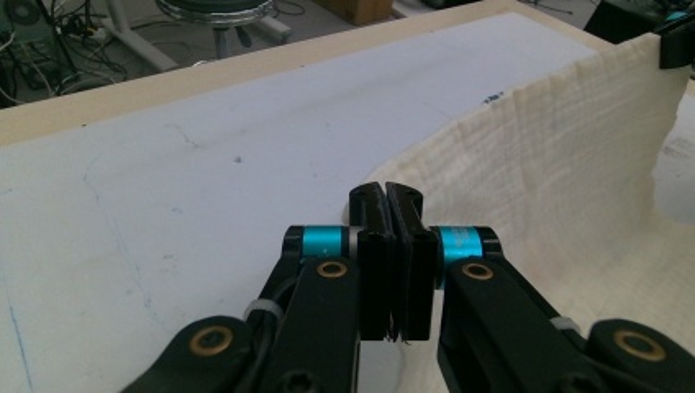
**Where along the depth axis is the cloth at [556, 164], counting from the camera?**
21.2 centimetres

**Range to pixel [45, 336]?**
17.2 centimetres

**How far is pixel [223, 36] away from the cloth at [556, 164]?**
102.0 centimetres

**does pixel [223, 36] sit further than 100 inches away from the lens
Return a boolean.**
false

